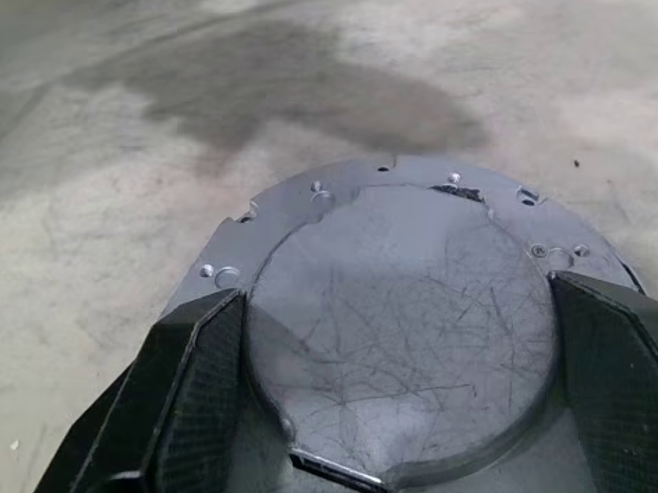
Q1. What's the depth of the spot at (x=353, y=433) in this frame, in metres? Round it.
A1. Its depth is about 0.09 m.

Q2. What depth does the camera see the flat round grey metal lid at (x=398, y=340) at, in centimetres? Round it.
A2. Close to 10 cm.

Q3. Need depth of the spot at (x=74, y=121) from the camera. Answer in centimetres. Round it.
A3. The camera is 23 cm from the spot at (x=74, y=121).

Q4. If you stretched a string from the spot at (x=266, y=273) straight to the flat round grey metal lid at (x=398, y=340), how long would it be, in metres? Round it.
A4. About 0.03 m, straight-line.

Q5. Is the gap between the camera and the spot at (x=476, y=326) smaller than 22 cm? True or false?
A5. true

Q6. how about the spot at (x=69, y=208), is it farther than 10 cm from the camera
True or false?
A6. true

